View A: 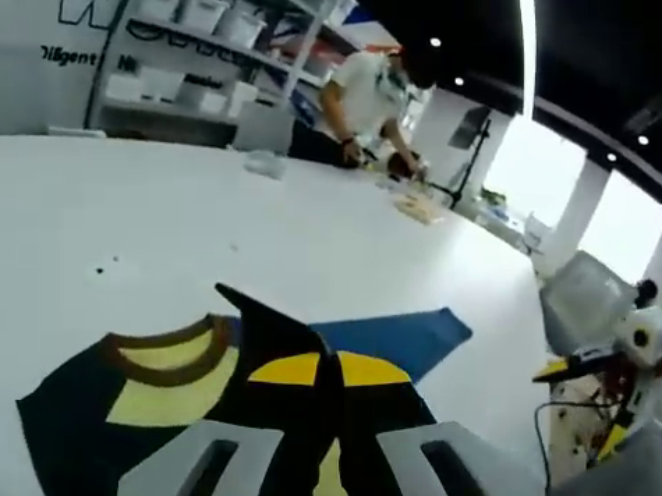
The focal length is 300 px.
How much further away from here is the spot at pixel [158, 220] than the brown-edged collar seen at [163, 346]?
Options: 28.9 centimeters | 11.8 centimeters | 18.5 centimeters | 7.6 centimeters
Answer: 18.5 centimeters
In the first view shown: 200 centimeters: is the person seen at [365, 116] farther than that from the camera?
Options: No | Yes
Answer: No
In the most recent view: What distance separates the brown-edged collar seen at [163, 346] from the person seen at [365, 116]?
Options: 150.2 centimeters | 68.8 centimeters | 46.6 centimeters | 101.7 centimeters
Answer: 150.2 centimeters
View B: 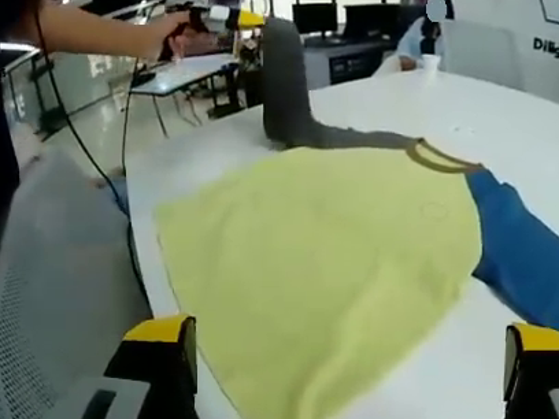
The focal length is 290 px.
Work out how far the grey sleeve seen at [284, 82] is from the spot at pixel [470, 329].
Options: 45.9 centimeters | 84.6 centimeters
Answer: 45.9 centimeters
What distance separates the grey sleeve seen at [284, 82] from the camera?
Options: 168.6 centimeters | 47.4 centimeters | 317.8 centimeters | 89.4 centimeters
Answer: 47.4 centimeters
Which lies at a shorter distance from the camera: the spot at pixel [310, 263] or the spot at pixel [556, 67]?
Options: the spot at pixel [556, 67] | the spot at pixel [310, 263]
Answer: the spot at pixel [310, 263]
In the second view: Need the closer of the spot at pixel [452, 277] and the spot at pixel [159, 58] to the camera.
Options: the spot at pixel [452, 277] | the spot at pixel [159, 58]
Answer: the spot at pixel [452, 277]
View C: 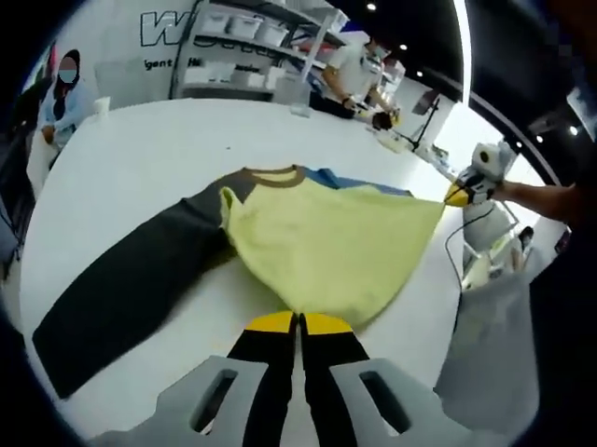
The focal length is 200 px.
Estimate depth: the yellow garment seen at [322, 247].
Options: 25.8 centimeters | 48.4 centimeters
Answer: 25.8 centimeters
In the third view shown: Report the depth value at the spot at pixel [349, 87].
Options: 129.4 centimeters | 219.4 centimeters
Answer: 129.4 centimeters
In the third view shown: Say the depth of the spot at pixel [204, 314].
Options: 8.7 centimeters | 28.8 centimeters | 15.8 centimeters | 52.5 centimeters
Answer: 15.8 centimeters
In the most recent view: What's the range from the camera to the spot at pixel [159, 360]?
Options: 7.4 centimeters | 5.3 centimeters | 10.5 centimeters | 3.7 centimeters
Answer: 10.5 centimeters
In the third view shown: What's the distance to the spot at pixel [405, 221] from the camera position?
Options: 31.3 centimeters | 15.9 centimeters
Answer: 31.3 centimeters
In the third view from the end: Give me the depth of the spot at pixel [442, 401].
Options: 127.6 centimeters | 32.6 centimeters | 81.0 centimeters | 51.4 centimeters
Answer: 32.6 centimeters
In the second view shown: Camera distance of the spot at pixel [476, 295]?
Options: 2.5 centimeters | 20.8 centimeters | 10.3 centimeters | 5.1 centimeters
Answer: 20.8 centimeters
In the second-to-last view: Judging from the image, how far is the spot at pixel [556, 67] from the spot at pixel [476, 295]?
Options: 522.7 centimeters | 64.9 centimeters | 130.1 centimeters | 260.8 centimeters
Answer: 260.8 centimeters
